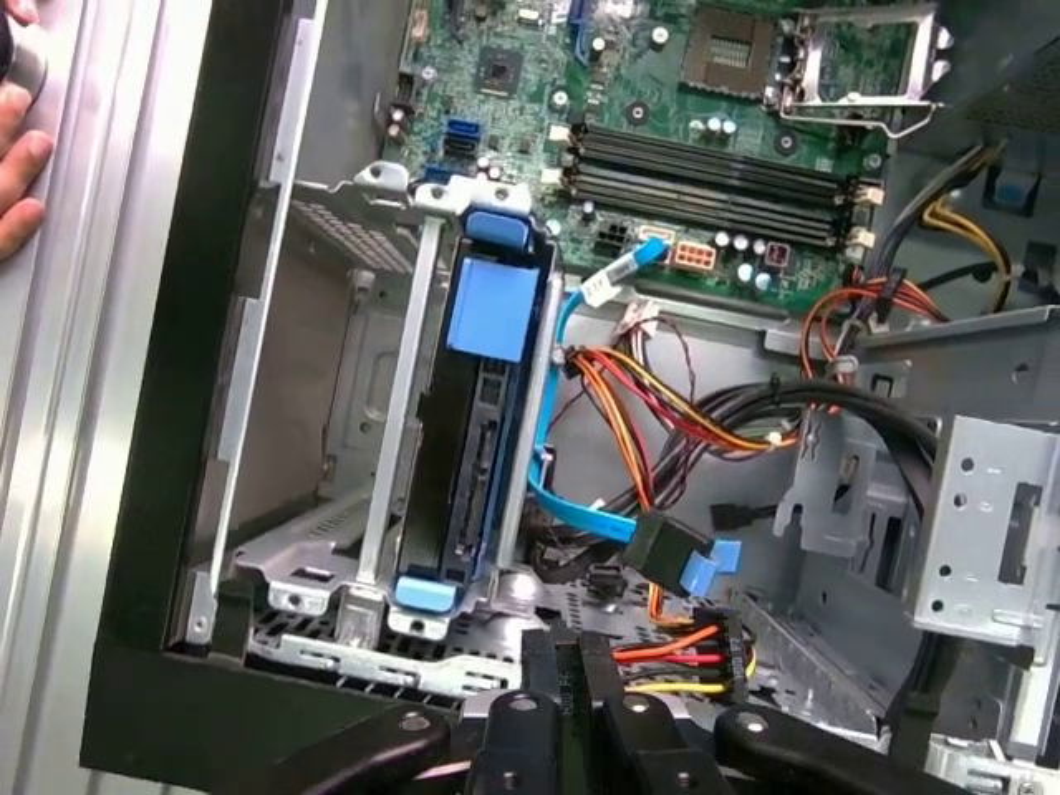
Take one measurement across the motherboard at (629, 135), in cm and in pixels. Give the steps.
Actual span ~ 24.3 cm
Edges: (390, 106), (882, 167)
Span in pixels = sqrt((882 - 390)**2 + (167 - 106)**2) = 496 px
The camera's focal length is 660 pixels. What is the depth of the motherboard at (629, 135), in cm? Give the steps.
Distance from the camera = focal length * actual span / span in pixels = 660 * 24.3 / 496 = 32.3 cm
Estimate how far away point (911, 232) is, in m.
0.332
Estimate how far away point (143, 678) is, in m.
0.172
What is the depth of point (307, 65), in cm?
17.5
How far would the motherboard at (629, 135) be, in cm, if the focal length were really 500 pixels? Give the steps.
Distance from the camera = focal length * actual span / span in pixels = 500 * 24.3 / 496 = 24.5 cm
